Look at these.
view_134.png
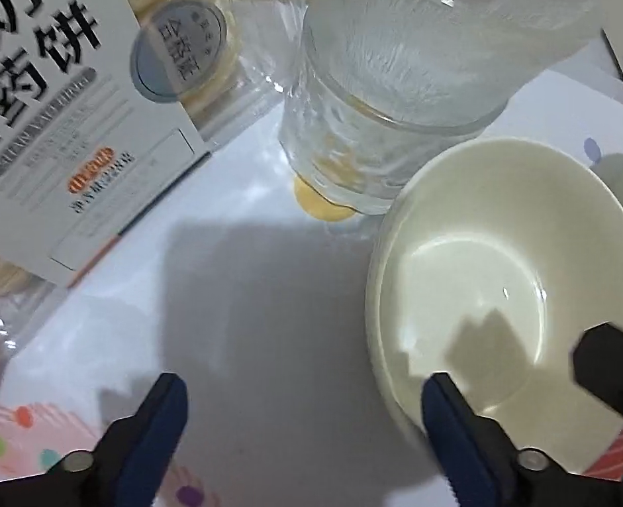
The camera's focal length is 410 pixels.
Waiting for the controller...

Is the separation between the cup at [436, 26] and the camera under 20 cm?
yes
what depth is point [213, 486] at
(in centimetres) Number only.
14.4
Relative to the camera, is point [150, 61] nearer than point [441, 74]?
no
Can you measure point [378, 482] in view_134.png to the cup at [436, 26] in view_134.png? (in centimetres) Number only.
16.1
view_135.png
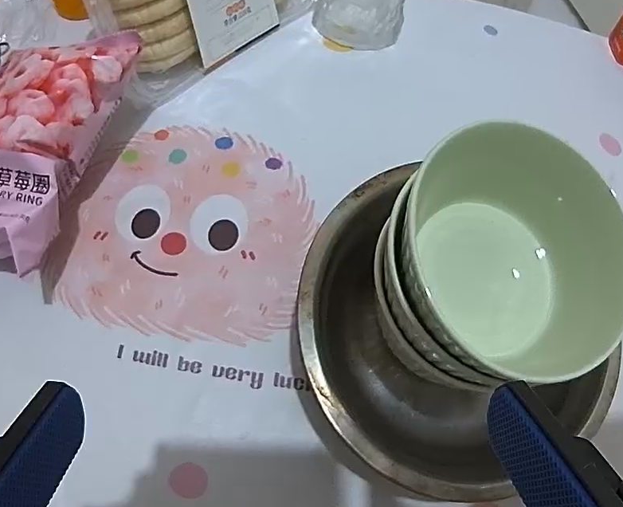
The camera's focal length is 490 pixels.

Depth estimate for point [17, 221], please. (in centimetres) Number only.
23.1
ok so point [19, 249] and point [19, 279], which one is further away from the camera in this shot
point [19, 279]
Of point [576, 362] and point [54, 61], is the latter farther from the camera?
yes
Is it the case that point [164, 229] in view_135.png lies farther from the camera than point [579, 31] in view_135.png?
no
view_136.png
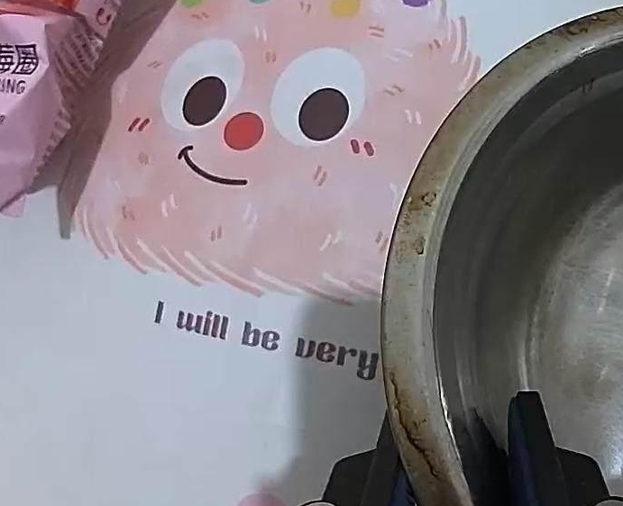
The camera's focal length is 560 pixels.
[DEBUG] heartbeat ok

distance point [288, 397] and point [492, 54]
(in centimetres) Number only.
14.8
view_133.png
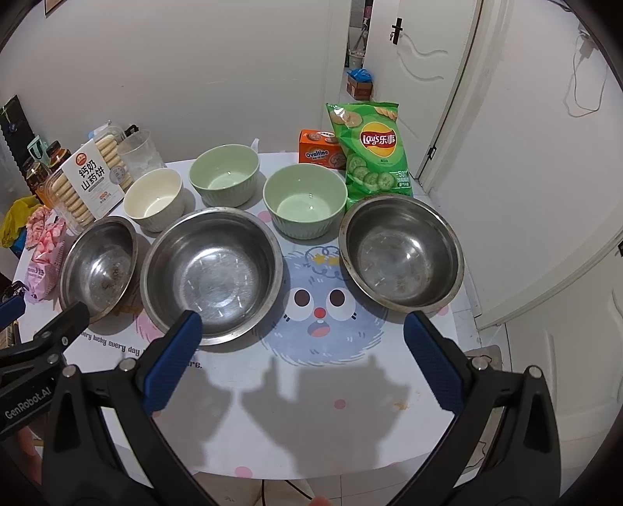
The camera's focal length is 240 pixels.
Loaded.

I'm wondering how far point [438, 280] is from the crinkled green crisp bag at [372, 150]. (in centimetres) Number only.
22.0
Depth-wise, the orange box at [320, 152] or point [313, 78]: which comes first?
orange box at [320, 152]
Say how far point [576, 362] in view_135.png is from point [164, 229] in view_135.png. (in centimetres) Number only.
24.6
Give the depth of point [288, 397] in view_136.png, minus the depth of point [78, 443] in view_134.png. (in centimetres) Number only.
4.8
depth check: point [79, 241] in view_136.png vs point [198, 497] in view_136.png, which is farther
point [79, 241] in view_136.png
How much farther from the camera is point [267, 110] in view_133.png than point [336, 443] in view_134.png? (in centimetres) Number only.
75.8
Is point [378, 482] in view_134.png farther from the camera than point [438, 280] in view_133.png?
no
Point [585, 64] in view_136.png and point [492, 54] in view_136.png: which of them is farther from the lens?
point [492, 54] in view_136.png
